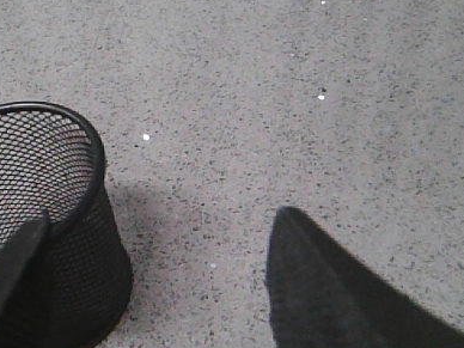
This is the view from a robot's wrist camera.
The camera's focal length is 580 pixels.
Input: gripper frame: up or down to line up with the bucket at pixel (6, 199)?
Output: down
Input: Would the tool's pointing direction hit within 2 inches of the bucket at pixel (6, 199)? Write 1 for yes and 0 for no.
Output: 0
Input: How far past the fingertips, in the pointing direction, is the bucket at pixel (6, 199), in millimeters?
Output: 179 millimeters
